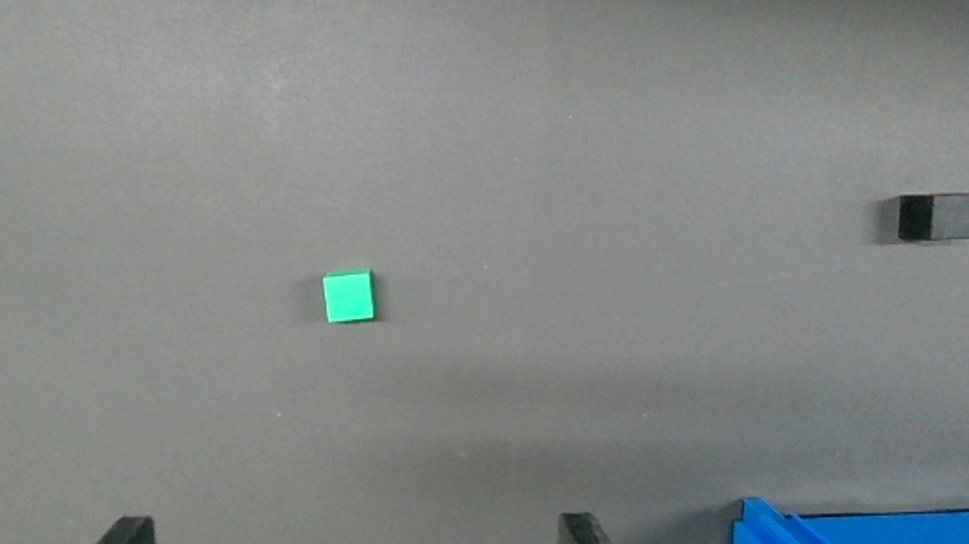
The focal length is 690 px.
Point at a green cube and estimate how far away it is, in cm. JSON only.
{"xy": [348, 291], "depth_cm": 55.3}
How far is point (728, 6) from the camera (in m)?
0.54
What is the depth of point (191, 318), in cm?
57.2
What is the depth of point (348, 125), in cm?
55.0
